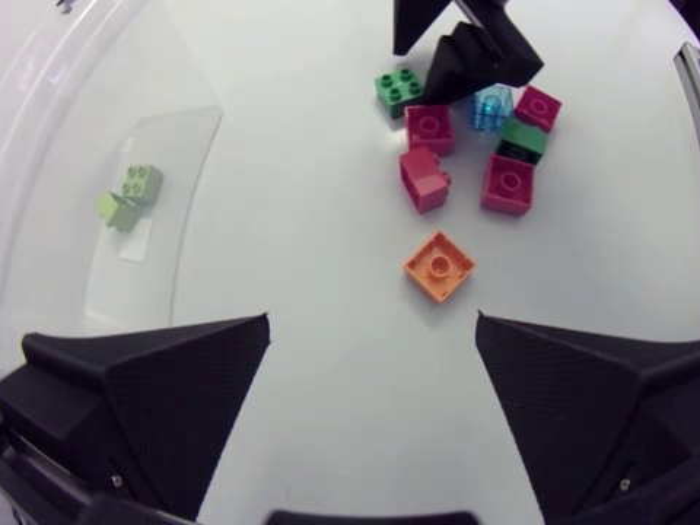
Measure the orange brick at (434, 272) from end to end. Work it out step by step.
True span ≈ 3.3 cm
Edges: (421, 286), (459, 248)
Span in the image = √((459 − 421)² + (286 − 248)²) = 54 px
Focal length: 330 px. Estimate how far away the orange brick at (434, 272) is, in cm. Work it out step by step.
Depth = focal length × true span ÷ span in the image = 330 × 3.3 ÷ 54 = 20.2 cm
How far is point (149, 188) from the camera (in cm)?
24.0
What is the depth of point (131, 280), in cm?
23.8
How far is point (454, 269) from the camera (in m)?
0.197
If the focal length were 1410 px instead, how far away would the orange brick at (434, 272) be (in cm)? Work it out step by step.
Depth = focal length × true span ÷ span in the image = 1410 × 3.3 ÷ 54 = 86.2 cm
